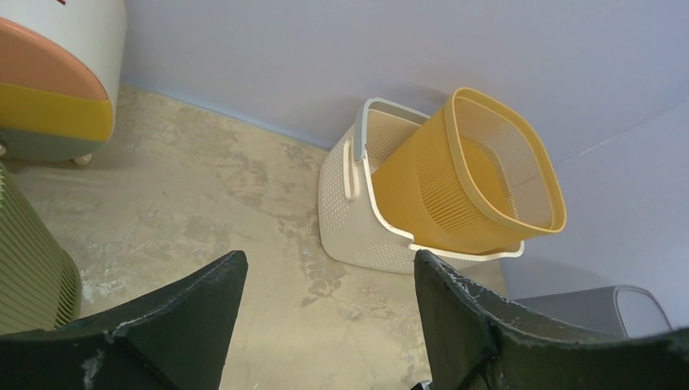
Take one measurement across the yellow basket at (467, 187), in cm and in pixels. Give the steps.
True span: about 24.3 cm
Edge pixels: (417, 130), (523, 239)
Span in the image = sqrt((523 - 417)^2 + (239 - 130)^2) = 152 px
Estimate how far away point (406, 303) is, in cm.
71.9
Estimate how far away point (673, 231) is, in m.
0.685
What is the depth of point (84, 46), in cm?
35.5
